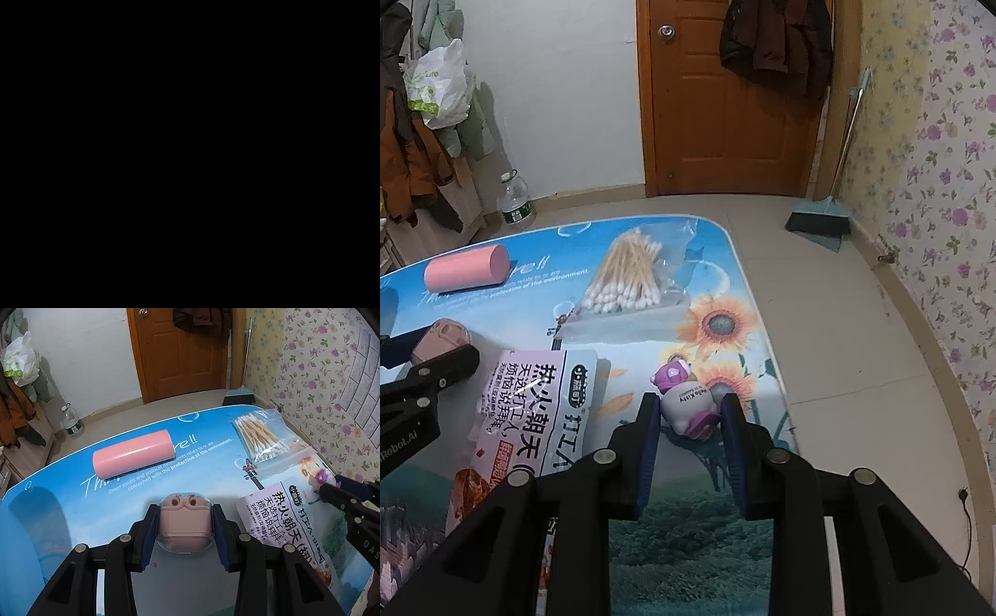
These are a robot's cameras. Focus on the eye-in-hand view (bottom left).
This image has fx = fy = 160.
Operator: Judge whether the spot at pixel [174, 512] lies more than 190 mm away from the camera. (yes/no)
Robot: no
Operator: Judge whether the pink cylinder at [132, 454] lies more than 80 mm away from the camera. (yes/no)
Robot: yes
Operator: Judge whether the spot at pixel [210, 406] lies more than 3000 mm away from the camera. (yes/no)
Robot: no
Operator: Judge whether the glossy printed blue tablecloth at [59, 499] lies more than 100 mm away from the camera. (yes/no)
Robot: yes
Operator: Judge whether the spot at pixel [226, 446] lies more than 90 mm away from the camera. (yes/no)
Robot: yes
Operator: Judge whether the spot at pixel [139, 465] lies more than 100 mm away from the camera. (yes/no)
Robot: yes
